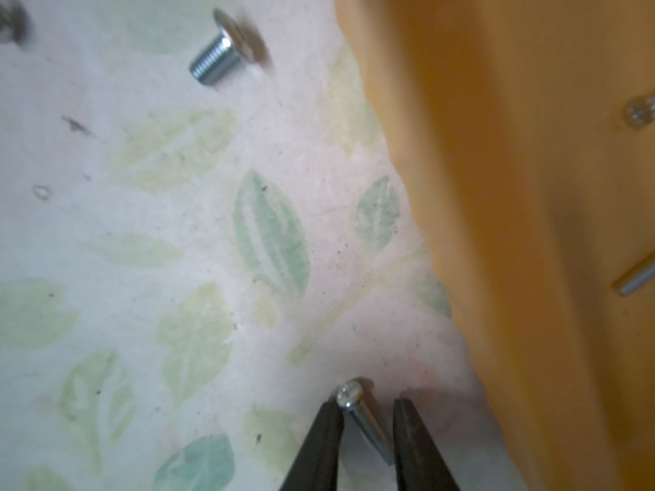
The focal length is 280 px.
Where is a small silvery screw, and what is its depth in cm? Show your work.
Location: (349, 396)
Edges: (344, 383), (378, 452)
Size in the image = sqrt((378 - 344)**2 + (452 - 383)**2) = 77 px
Physical size ~ 2.7 cm
Distance from the camera = focal length * physical size / size in the image = 280 * 2.7 / 77 = 9.8 cm
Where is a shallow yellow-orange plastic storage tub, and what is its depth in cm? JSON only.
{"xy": [549, 193], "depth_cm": 9.4}
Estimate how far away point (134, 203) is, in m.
0.080
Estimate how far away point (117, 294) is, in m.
0.084
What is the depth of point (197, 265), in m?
0.085
